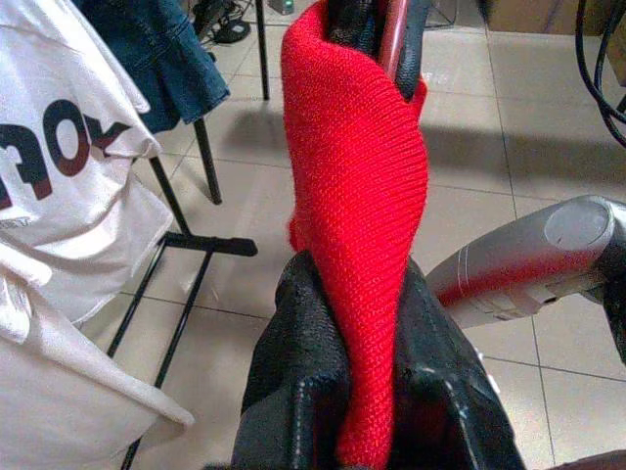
depth from camera for the point at (62,37)
(Unit: m)
0.458 metres
depth from camera for the red cloth at (357,215)
(Unit: m)
0.063 metres
depth from camera for the point at (588,265)
(Unit: m)
0.308 metres
depth from camera for the point at (336,84)
(Unit: m)
0.069 metres
depth from camera for the point at (374,223)
(Unit: m)
0.063 metres
depth from camera for the point at (365,207)
(Unit: m)
0.063 metres
The point at (41,230): more than 1 metre from the lens or not? True or false?
False
